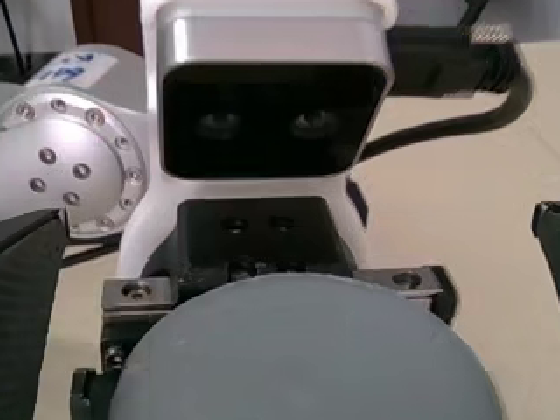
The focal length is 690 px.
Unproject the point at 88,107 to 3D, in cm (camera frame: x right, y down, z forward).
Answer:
(-6.2, -3.3, 21.8)

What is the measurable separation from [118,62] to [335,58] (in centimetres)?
13.9

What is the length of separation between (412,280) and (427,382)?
6.9cm

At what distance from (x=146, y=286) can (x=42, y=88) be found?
0.364ft

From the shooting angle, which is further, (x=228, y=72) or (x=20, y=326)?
(x=228, y=72)

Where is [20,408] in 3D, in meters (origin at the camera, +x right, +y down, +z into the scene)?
(-0.030, 0.023, 0.079)

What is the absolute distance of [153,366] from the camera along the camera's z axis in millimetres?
87

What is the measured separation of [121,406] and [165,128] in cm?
6.1

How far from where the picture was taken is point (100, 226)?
0.24 meters

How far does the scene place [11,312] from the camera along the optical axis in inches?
3.10

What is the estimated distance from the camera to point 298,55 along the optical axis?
0.12 m

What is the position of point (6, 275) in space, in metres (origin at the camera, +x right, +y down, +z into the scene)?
(-0.031, 0.007, 0.078)

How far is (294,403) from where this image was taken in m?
0.08

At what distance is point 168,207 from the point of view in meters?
0.15

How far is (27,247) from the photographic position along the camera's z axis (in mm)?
85

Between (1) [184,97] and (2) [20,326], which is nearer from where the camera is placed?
(2) [20,326]

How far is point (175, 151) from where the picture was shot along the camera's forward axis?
0.444ft

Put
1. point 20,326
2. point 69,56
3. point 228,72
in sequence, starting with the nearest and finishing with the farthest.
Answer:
point 20,326
point 228,72
point 69,56

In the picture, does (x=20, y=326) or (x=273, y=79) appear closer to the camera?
(x=20, y=326)

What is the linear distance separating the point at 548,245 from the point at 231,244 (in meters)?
0.06

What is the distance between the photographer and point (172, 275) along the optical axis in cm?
14.6

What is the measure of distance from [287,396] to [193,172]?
69 mm

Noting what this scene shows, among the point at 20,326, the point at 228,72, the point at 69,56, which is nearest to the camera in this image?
the point at 20,326
